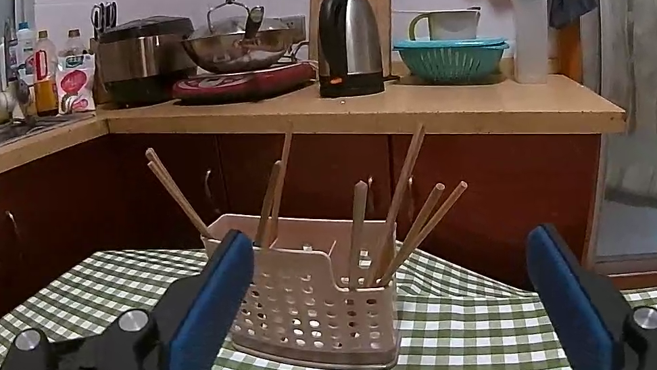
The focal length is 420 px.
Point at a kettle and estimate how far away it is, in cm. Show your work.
Location: (349, 49)
Endpoints: (318, 45), (378, 40)
Size in pixels = sqrt((378 - 318)^2 + (45 - 40)^2) = 60 px
True size ≈ 13.5 cm
Distance from the camera = focal length * true size / size in pixels = 420 * 13.5 / 60 = 94.5 cm
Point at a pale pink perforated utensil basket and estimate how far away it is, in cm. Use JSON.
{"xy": [301, 315], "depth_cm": 35.9}
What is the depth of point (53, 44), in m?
0.987
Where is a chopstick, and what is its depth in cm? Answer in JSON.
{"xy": [417, 239], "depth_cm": 31.6}
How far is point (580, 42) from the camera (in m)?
1.111
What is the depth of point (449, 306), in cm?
46.6
